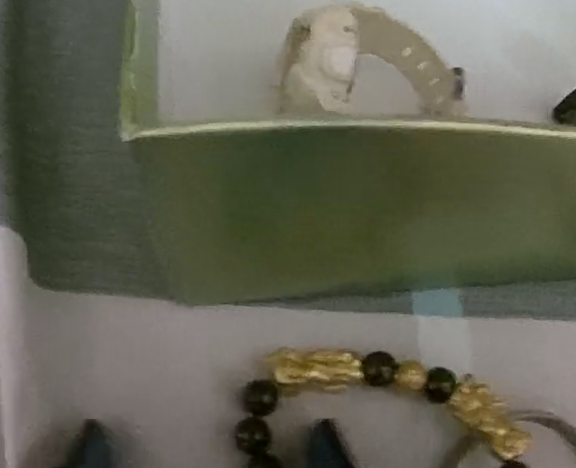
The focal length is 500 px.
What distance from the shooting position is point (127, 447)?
11.3 cm

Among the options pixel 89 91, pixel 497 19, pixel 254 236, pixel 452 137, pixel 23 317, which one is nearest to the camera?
pixel 452 137

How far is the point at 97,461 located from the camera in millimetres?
98

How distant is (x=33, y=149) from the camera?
5.92 inches

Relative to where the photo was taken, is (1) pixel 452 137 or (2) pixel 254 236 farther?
(2) pixel 254 236

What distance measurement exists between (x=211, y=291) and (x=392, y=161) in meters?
0.062

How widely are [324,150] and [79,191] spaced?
3.82 inches

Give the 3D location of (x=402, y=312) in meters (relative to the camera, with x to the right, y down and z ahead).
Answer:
(0.032, 0.021, 0.138)

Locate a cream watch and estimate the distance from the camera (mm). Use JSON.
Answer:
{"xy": [351, 59], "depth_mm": 128}

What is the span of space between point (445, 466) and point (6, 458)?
117 mm

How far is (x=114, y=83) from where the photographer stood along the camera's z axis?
0.169 meters

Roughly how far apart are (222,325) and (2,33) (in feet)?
0.457

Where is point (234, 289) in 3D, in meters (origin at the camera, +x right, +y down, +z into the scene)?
(-0.013, 0.014, 0.125)

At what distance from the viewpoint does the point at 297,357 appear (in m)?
0.124

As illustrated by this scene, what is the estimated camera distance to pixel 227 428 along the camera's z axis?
0.388 feet

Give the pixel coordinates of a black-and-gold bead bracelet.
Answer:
[380, 374]

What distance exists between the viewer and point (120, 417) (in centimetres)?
11.6

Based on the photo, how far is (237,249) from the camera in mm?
106

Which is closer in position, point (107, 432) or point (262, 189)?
point (262, 189)
